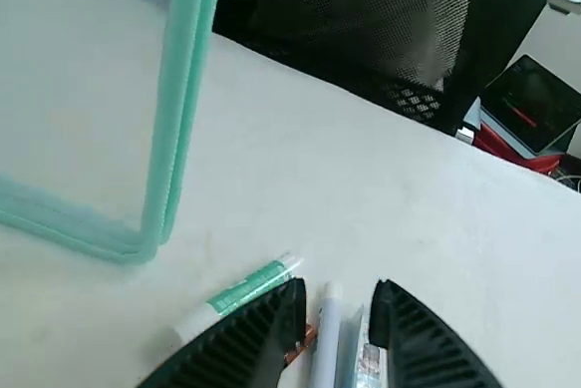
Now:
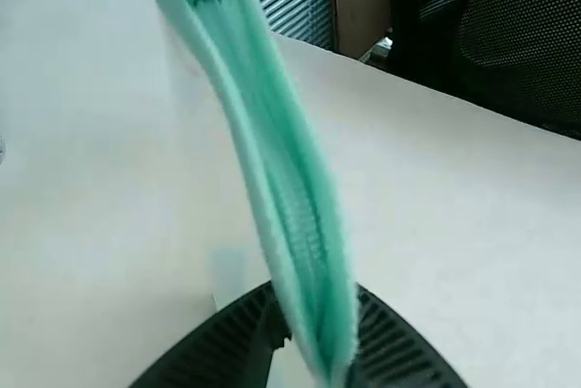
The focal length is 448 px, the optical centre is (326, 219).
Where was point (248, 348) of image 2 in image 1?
on the gripper
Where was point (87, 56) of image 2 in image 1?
out of view
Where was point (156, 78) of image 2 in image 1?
out of view
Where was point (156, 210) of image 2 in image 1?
out of view
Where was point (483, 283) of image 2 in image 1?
[260, 186]
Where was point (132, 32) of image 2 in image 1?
out of view
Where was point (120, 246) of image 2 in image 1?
out of view
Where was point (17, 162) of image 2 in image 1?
out of view
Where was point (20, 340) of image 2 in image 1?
out of view
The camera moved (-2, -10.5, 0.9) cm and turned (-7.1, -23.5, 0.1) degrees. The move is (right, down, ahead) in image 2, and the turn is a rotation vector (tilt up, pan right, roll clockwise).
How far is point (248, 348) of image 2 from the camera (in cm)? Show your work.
Same point in image 1: it moves with the camera, so can't triangulate
Depth by eye ~ 10.2 cm
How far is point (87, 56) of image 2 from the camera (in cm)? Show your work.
Same point in image 1: out of view, so can't triangulate
Depth by eye ~ 42.1 cm
